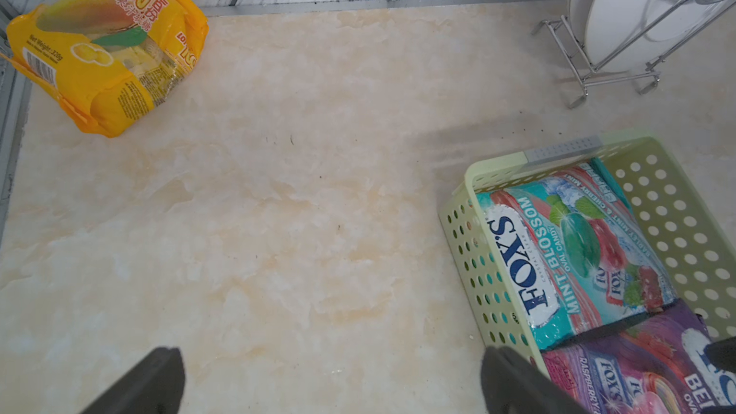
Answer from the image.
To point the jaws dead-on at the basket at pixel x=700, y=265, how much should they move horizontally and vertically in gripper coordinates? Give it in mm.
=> Move 335 mm right and 107 mm down.
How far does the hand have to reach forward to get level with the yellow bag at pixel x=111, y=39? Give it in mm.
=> Roughly 289 mm.
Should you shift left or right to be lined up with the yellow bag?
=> Looks like left.
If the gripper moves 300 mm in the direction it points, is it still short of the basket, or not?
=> No.
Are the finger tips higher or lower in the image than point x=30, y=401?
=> The finger tips are higher in the image.
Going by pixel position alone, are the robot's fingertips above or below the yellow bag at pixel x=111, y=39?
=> The robot's fingertips appear below the yellow bag at pixel x=111, y=39 in the shot.
